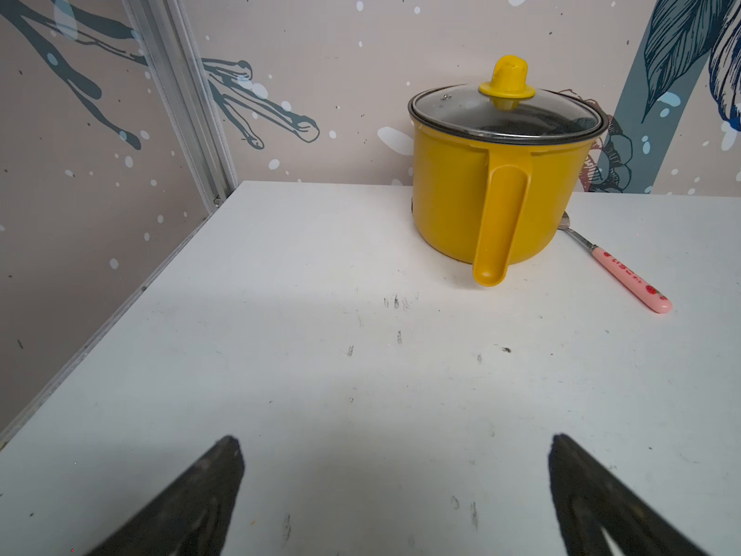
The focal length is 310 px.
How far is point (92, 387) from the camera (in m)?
0.220
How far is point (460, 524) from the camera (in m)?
0.164
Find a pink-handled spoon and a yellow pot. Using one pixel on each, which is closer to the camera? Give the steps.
Pink-handled spoon: at (624, 274), depth ≈ 29.1 cm
Yellow pot: at (492, 193), depth ≈ 22.0 cm
Compare the depths: 22.0 < 29.1
Closer: yellow pot
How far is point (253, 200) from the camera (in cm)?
41.5
